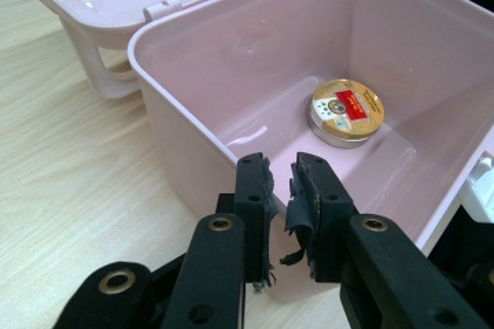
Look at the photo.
The round gold tin has a width of 71 millimetres.
From the viewpoint of this photo, the round gold tin is 280 millimetres away.
The distance from the round gold tin at pixel 346,108 to the white latch at pixel 490,183 is 144 millimetres.
